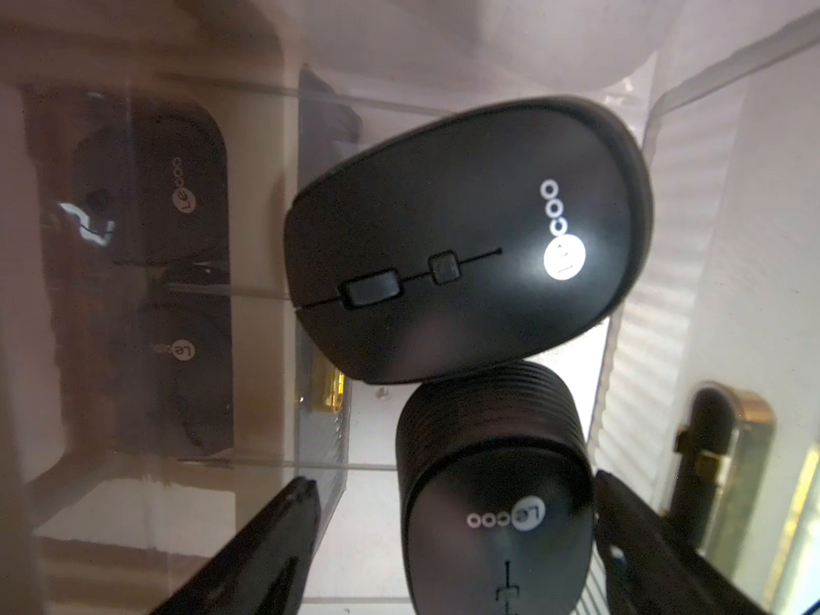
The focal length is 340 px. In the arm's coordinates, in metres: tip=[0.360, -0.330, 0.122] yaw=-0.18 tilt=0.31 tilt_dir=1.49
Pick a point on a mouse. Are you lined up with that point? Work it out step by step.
Mouse: at (495, 511)
Going straight down, the gripper lands at: (451, 496)
Offset right in the image ≈ 0.012 m
Offset up in the image ≈ -0.002 m
Image right, in the arm's axes = (cos(yaw), sin(yaw)) = (cos(-0.18), sin(-0.18)) = (0.984, -0.179)
Image up, in the arm's axes = (-sin(yaw), cos(yaw)) = (0.179, 0.984)
Move = offset right × image right + offset up × image up = 0.012 × (0.984, -0.179) + (-0.002) × (0.179, 0.984) = (0.011, -0.004) m
Target = tip + move = (0.360, -0.330) + (0.011, -0.004) = (0.371, -0.334) m
Length of the move = √(0.011² + (-0.004)²) = 0.012 m
Lined up (within 0.02 m)? 0.012 < 0.02, so yes
